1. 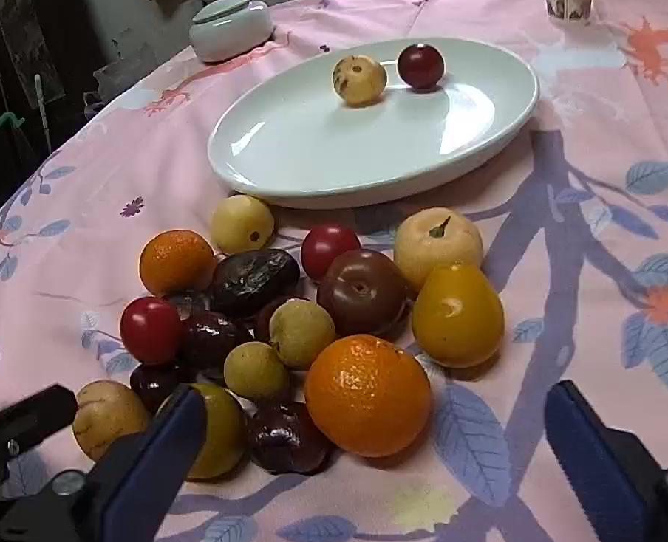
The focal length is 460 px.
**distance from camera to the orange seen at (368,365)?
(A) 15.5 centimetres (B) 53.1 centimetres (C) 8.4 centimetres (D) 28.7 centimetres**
A

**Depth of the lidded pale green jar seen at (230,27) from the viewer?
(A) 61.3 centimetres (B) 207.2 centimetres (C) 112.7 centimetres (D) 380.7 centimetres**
A

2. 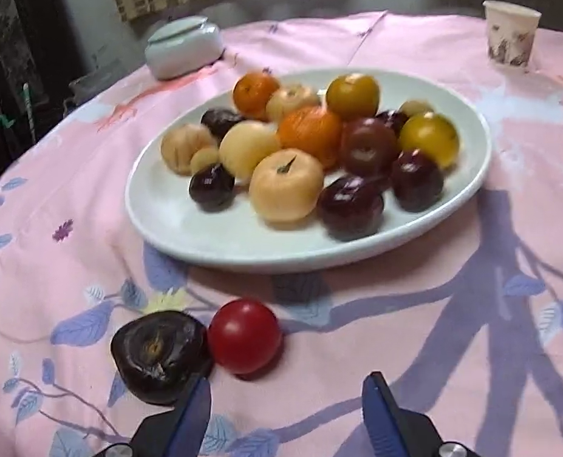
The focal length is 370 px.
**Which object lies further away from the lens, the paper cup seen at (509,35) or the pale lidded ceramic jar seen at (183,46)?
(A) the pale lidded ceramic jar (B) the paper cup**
A

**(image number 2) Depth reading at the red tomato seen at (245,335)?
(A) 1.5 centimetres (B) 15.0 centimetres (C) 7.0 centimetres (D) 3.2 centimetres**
B

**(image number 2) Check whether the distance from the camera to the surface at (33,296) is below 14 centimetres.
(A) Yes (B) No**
B

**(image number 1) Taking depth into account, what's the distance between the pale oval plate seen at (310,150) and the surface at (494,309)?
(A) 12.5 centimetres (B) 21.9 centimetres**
B

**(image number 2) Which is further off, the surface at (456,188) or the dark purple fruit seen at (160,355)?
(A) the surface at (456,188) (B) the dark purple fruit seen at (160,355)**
A

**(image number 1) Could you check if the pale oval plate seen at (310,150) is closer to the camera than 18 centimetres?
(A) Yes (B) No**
B

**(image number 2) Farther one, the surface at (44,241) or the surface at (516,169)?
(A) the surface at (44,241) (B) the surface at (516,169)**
A

